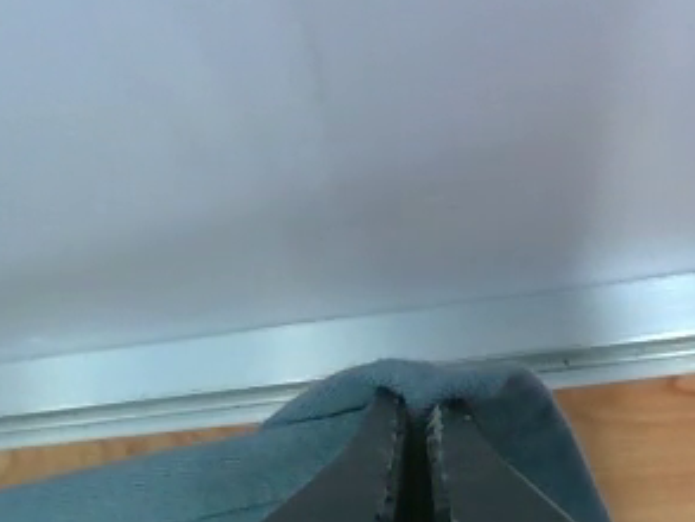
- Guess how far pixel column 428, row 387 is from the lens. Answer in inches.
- about 5.7 in
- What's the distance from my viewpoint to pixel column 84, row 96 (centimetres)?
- about 18.6 cm
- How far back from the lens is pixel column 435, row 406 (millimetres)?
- about 141 mm
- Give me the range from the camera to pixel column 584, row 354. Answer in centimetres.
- about 28.8 cm
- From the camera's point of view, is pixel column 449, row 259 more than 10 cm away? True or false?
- true
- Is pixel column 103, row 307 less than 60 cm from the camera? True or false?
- true
